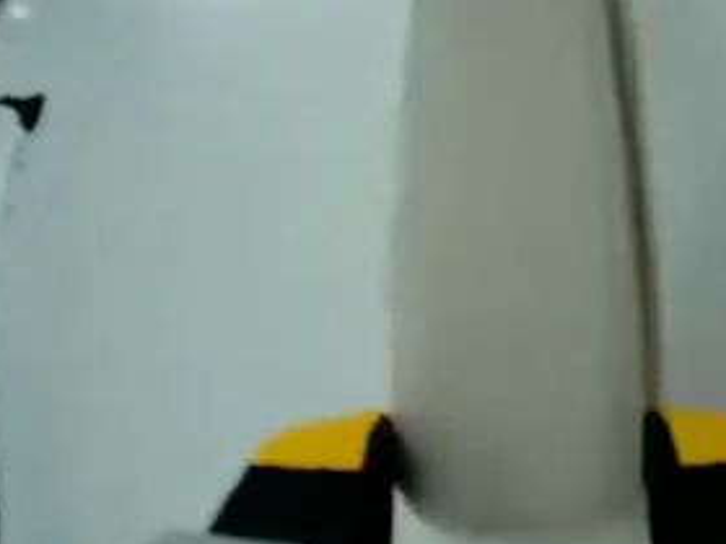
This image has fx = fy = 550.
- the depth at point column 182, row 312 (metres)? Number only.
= 0.240
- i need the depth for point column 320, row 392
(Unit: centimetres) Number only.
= 19.0
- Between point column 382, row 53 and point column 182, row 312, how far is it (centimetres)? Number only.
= 14.3
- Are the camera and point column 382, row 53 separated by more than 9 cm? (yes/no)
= yes
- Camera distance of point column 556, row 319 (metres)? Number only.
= 0.104
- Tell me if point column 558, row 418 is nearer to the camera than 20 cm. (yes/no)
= yes
